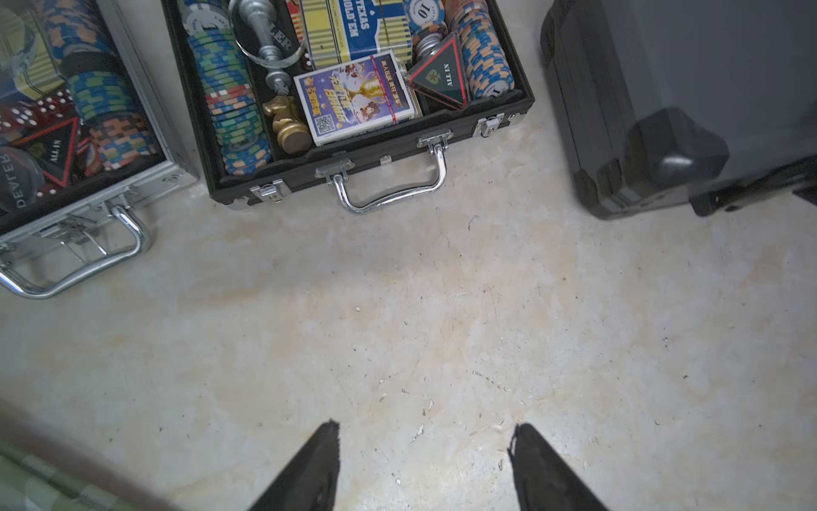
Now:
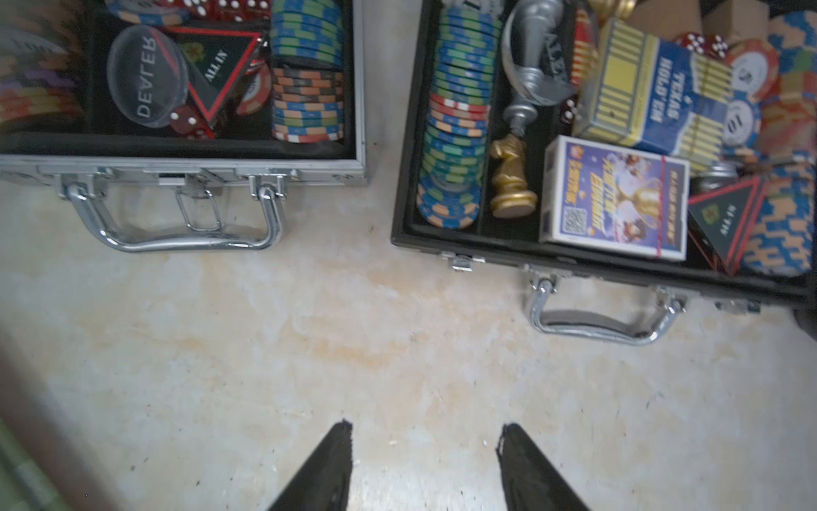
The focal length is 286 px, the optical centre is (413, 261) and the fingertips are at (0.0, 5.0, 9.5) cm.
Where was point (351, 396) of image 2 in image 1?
[246, 322]
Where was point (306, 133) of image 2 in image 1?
[122, 158]
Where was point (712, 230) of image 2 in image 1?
[440, 86]
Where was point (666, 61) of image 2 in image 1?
out of view
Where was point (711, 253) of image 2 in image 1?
[451, 102]
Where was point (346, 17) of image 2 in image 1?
[127, 78]
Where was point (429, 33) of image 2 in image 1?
[185, 60]
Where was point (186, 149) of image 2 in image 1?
[47, 204]
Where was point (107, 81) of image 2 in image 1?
out of view
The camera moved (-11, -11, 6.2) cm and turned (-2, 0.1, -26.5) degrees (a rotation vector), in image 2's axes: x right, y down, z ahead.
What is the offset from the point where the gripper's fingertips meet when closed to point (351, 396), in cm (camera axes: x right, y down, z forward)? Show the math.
Match in image 1: (246, 322)
Lens distortion: small
Without the rotation = (246, 322) rotated by (2, -0.1, 26.5) degrees = (238, 231)
Disparity in y = 231 − 396 = -165 px
Pixels from centre = 231 − 261 = -30 px
Depth = (focal length × move down − pixels from centre × move ahead) ÷ disparity = (286 × (-11) − (-30) × 6.2) ÷ (-165) = (-3146 − (-186)) ÷ (-165) = -2960 ÷ (-165) = 17.9 cm
Right of the camera ≈ -3.9 cm
Down from the camera ≈ 7.9 cm
Offset = (right, down, depth) − fingertips = (-3.9, 7.9, 17.9) − (0.0, 5.0, 9.5) = (-3.9, 2.9, 8.4) cm
Between the fingers? no
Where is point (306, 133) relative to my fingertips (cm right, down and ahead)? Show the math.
Match in image 1: (122, 158)
Lens distortion: small
Without the rotation = (122, 158) rotated by (2, -0.1, 26.5) degrees = (195, 24)
Disparity in x = 195 − 306 = -111 px
Pixels from centre = 195 − 413 = -218 px
Depth = (focal length × move right − pixels from centre × move ahead) ÷ disparity = (286 × (-11) − (-218) × 6.2) ÷ (-111) = (-3146 − (-1351.6)) ÷ (-111) = -1794.4 ÷ (-111) = 16.2 cm
Right of the camera ≈ -6.1 cm
Down from the camera ≈ -6.8 cm
Offset = (right, down, depth) − fingertips = (-6.1, -6.8, 16.2) − (0.0, 5.0, 9.5) = (-6.1, -11.8, 6.7) cm
Between the fingers? no
